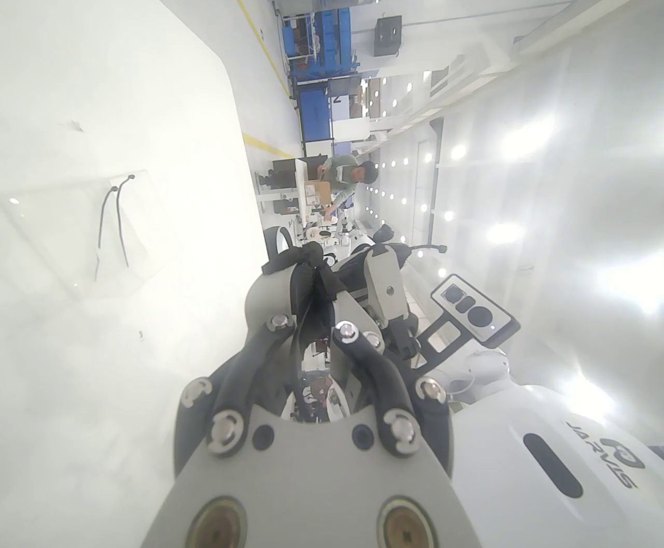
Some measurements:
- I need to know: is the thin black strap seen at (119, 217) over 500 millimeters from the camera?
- No
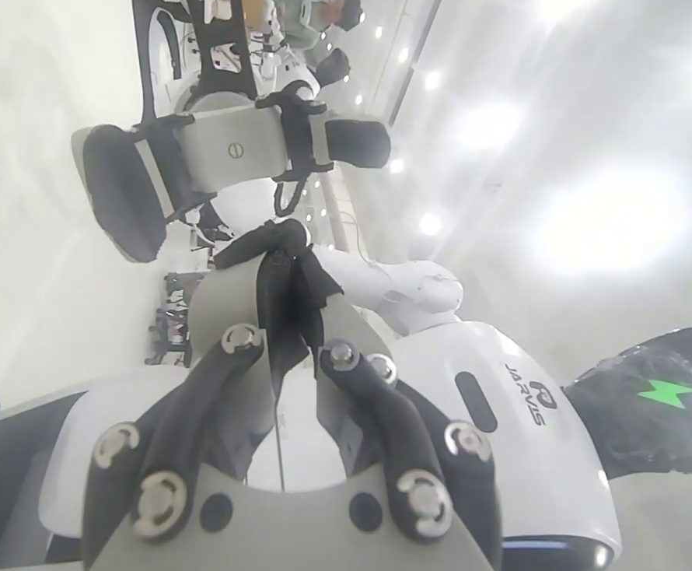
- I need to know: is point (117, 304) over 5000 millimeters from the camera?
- No
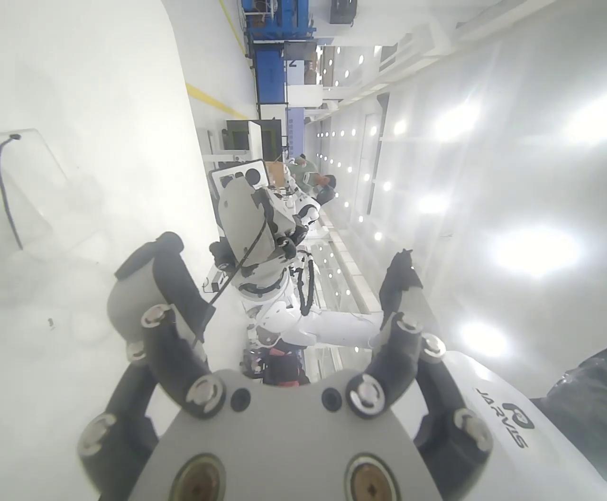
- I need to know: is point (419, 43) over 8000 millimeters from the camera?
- No
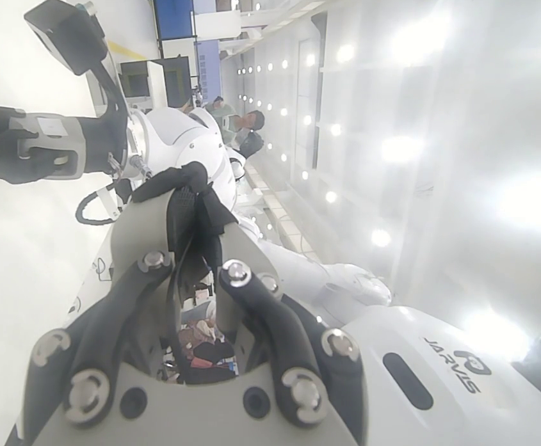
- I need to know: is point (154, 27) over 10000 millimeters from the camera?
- No
